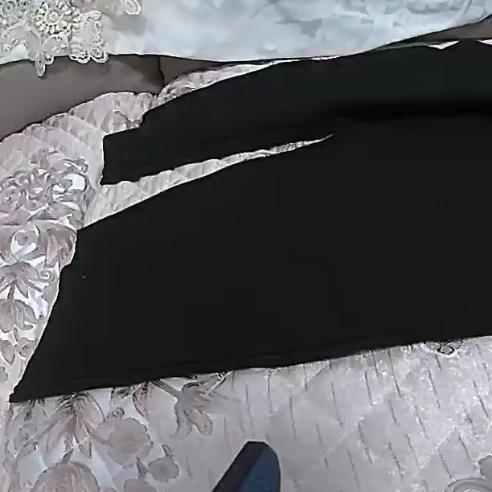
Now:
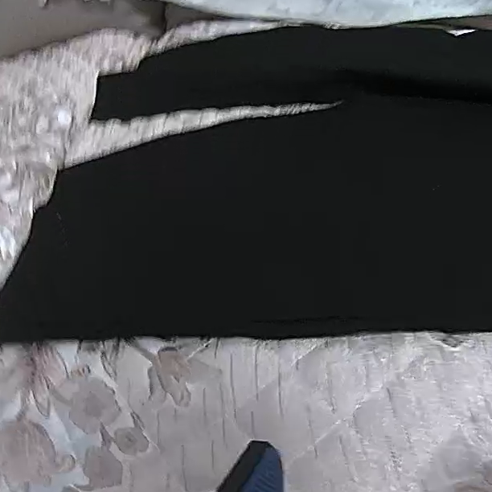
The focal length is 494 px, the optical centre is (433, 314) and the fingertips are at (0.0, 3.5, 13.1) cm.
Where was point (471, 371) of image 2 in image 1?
[466, 375]
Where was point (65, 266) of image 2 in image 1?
[93, 320]
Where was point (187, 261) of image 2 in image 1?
[201, 303]
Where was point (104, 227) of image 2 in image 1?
[124, 280]
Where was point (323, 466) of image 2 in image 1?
[333, 476]
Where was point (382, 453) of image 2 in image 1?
[386, 459]
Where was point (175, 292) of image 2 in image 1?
[192, 333]
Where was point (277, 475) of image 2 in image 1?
[274, 475]
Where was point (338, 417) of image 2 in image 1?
[344, 430]
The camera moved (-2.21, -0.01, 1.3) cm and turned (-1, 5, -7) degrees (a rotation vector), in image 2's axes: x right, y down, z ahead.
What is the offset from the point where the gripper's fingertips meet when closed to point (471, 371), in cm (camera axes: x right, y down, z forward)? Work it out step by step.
Same point in image 1: (466, 375)
Lens distortion: small
Without the rotation = (466, 375) rotated by (1, -5, 7) degrees = (416, 367)
Disparity in x = 416 - 471 = -55 px
Pixels from centre = 416 - 433 = -17 px
Depth = (focal length * move right - pixels from centre * move ahead) / disparity = (494 * (-2.21) - (-17) * 1.3) / (-55) = (-1091.74 - (-22.1)) / (-55) = -1069.64 / (-55) = 19.4 cm
Right of the camera = (x - centre x) * depth / focal length = (471 - 433) * 19.4 / 494 = 1.5 cm
Down from the camera = (y - centre y) * depth / focal length = (371 - 314) * 19.4 / 494 = 2.2 cm
Offset = (right, down, depth) - fingertips = (1.5, 2.2, 19.4) - (0.0, 3.5, 13.1) = (1.5, -1.3, 6.3) cm
Would the fingertips close on that exact spot? no
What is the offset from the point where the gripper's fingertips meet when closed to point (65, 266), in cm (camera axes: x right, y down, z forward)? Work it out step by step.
Same point in image 1: (93, 320)
Lens distortion: too large to triangulate
Depth ~ 20.0 cm
Right of the camera ~ -18.8 cm
Down from the camera ~ -2.5 cm
Offset = (right, down, depth) - fingertips = (-18.8, -2.5, 20.0) - (0.0, 3.5, 13.1) = (-18.8, -6.0, 6.9) cm
Would the fingertips close on that exact spot? no
